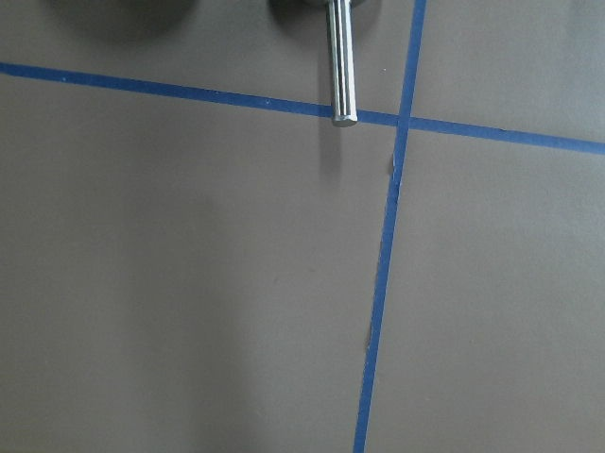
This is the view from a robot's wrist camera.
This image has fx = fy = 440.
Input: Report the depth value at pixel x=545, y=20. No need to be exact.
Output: 0.38m or so.
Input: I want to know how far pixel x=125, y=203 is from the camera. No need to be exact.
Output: 0.37m from the camera.
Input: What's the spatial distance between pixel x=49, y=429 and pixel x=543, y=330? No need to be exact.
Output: That's roughly 0.45m.
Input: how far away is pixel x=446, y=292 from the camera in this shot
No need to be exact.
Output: Pixel x=446, y=292 sits about 0.39m away.
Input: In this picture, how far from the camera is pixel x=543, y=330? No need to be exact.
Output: I'd estimate 0.40m.
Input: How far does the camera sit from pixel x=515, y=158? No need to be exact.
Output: About 0.38m.
